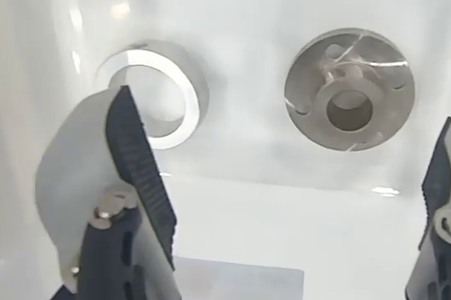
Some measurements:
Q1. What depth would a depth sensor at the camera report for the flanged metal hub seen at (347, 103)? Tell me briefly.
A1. Depth: 18.2 centimetres.

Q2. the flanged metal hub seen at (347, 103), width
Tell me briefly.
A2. My estimate is 5.5 centimetres.

